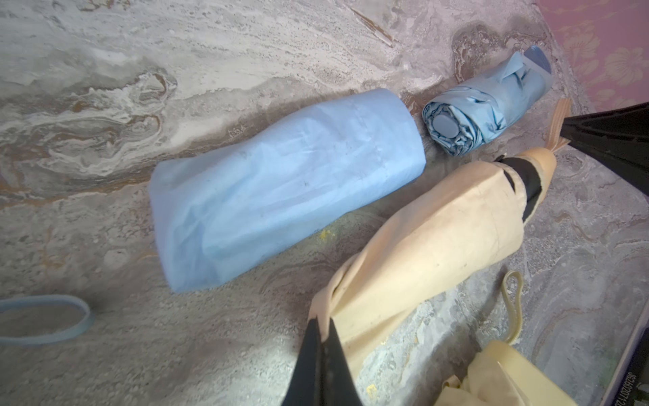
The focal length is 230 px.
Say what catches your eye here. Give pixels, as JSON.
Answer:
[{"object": "cream sleeve", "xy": [431, 238]}]

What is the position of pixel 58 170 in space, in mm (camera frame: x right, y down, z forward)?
(-141, -14, 122)

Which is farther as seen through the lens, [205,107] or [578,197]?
[578,197]

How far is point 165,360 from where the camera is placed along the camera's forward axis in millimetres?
120

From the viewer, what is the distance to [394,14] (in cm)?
23.3

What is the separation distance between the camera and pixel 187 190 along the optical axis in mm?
90

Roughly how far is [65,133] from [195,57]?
0.09 m

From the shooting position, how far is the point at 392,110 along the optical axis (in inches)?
6.16

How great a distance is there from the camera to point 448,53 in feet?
0.82

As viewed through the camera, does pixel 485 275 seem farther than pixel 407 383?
Yes

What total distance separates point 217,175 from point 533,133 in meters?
0.35

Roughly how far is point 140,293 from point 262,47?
0.17 meters

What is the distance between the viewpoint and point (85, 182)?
124mm

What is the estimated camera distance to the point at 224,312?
0.13 m

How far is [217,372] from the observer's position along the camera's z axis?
12.7 centimetres

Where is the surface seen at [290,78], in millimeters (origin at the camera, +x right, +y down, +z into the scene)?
(-24, -89, 179)

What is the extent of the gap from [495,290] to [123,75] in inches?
12.64

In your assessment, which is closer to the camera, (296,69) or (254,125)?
(254,125)
